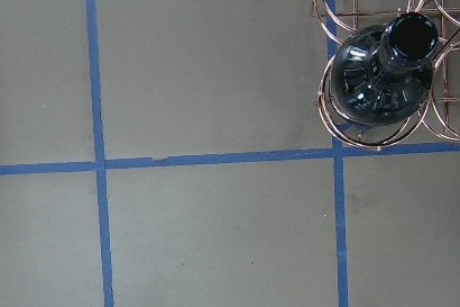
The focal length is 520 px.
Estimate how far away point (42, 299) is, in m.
0.54
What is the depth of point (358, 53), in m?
0.35
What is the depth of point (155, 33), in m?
0.52
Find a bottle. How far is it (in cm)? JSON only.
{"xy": [393, 96], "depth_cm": 34.5}
